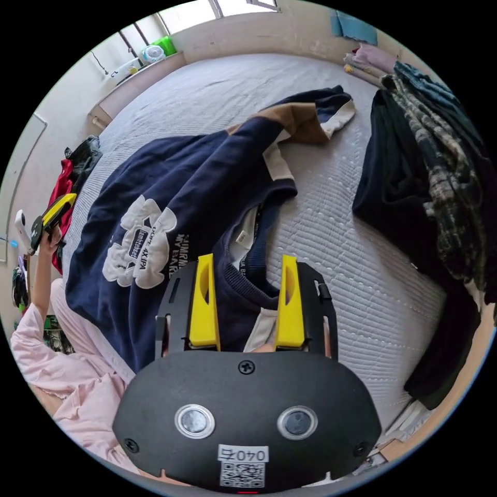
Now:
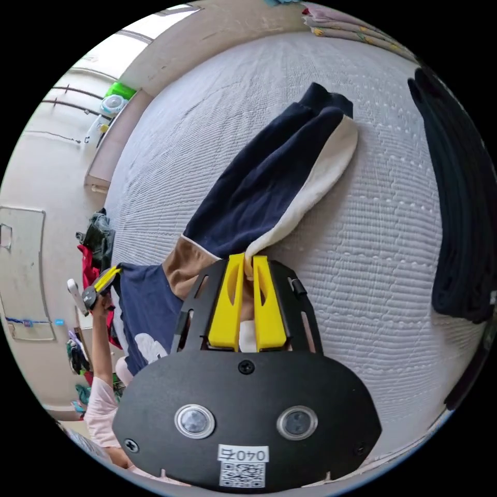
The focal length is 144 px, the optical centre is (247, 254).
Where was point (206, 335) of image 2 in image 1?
on the gripper
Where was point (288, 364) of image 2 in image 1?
on the gripper
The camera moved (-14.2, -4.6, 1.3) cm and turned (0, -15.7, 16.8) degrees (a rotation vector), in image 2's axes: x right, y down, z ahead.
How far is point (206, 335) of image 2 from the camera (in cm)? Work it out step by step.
Match in image 1: it moves with the camera, so can't triangulate
Estimated depth ≈ 6.1 cm
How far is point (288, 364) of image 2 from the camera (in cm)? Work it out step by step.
Match in image 1: it moves with the camera, so can't triangulate
Estimated depth ≈ 4.4 cm
